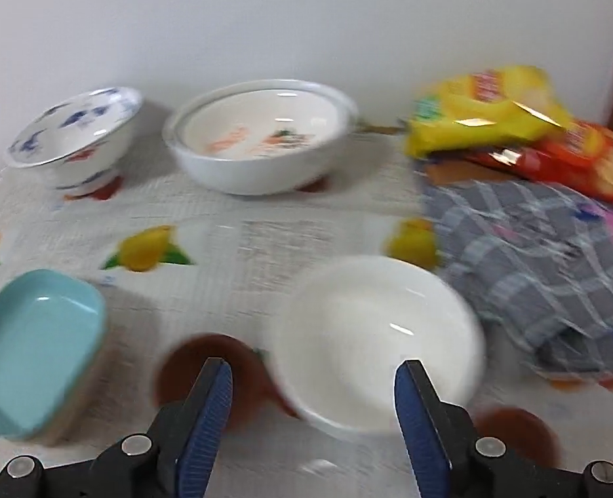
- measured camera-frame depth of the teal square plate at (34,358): 26.6 centimeters
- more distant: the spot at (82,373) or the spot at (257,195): the spot at (257,195)
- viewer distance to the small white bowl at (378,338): 26.6 centimeters
